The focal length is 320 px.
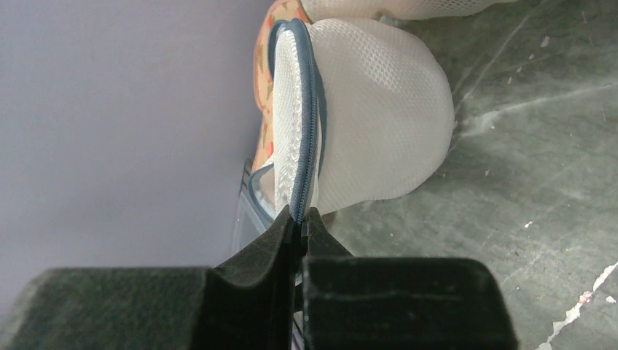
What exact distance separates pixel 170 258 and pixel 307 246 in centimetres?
67.2

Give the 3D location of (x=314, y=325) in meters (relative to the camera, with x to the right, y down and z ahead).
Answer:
(0.000, 0.014, 0.030)

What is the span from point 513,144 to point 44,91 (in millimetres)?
559

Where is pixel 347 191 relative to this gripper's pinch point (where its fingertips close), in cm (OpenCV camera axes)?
(2.8, -0.7, 6.4)

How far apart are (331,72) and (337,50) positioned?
15 mm

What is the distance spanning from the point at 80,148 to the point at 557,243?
59.7 centimetres

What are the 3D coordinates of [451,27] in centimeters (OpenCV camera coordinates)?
(11.7, -12.5, 26.9)

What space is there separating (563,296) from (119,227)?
25.25 inches

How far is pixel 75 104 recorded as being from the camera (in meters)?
0.452

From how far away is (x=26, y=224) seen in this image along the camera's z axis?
1.614 ft

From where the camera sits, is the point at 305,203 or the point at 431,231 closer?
the point at 305,203

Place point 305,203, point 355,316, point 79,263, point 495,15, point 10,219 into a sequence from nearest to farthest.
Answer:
point 355,316, point 305,203, point 495,15, point 10,219, point 79,263

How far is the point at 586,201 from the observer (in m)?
0.198

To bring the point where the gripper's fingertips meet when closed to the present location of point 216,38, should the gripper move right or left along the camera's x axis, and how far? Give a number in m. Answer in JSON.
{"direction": "left", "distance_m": 0.151}

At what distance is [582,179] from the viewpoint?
199 mm

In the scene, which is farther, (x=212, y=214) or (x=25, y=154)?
(x=212, y=214)

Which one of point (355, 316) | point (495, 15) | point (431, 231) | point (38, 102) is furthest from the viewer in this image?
point (38, 102)

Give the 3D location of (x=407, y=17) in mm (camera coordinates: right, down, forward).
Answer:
(68, -115, 230)

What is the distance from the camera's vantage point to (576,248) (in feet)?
0.665

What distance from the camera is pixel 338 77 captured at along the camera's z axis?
18.5 centimetres

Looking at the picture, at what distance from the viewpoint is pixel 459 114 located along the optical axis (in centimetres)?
26.6

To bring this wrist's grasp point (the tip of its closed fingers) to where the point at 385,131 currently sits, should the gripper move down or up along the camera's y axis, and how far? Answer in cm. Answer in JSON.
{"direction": "up", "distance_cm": 4.6}

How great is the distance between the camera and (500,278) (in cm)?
24.3

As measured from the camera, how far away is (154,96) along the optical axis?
0.500 m

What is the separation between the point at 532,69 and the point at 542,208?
3.84 inches

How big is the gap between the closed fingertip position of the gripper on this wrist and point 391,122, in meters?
0.098

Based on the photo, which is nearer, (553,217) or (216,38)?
(553,217)
